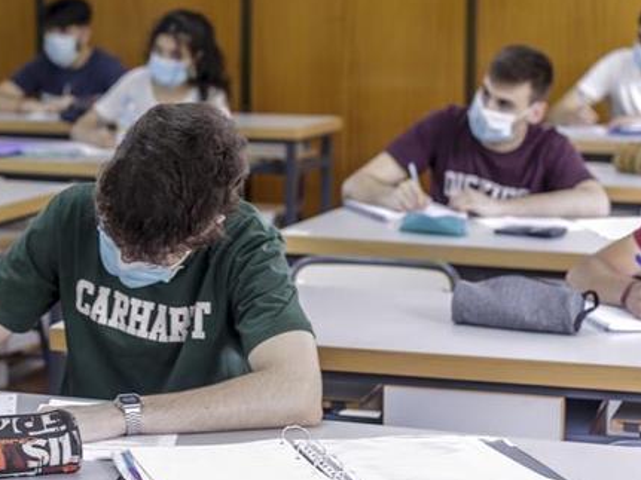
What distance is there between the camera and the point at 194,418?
7.26ft

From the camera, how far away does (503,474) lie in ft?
6.56

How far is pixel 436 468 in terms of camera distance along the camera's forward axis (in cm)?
202

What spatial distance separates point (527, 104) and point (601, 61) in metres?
3.09

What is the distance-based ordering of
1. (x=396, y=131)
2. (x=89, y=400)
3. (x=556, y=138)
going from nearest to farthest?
(x=89, y=400) → (x=556, y=138) → (x=396, y=131)

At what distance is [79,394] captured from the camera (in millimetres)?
2565

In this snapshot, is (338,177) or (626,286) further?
(338,177)

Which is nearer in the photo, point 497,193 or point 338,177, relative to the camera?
point 497,193

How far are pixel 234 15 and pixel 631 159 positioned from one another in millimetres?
3633

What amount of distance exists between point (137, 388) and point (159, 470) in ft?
1.83

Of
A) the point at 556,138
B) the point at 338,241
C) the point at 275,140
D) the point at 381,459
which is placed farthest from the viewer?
the point at 275,140

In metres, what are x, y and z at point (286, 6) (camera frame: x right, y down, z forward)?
(-0.18, -1.23, 8.24)

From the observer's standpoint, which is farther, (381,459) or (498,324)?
(498,324)

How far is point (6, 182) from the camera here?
4.88 meters

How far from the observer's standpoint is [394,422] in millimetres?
2738

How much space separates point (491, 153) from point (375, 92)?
364cm

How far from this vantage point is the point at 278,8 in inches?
325

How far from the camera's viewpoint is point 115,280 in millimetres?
2494

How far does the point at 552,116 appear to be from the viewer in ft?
23.9

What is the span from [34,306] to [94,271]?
0.13 meters

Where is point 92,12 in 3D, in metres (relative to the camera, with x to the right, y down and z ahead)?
(-1.25, -1.25, 8.52)

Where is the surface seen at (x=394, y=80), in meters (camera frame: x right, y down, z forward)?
(0.38, -0.82, 8.13)

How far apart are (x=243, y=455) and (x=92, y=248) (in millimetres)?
575
